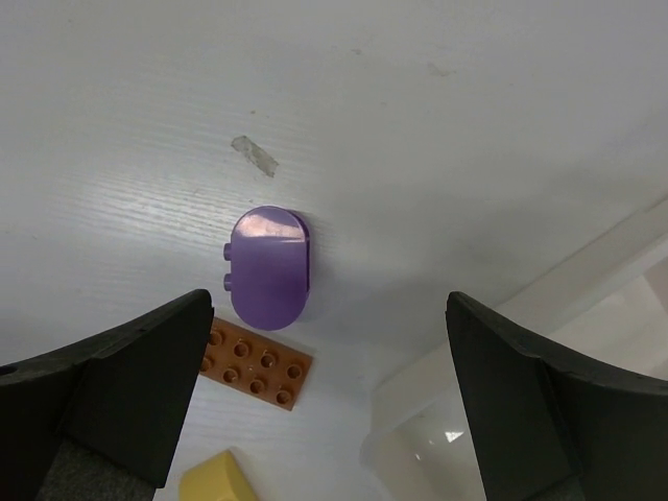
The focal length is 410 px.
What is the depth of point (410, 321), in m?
0.240
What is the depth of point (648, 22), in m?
0.236
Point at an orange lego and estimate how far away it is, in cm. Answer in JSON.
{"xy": [244, 360], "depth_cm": 23.2}
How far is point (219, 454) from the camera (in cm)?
24.0
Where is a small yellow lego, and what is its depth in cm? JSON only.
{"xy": [216, 479], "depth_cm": 22.9}
